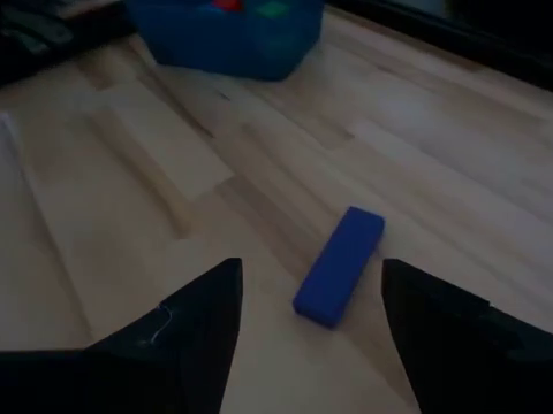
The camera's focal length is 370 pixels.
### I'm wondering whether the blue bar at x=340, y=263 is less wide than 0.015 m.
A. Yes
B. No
B

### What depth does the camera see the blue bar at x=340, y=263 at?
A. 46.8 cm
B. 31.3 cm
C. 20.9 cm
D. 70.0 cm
C

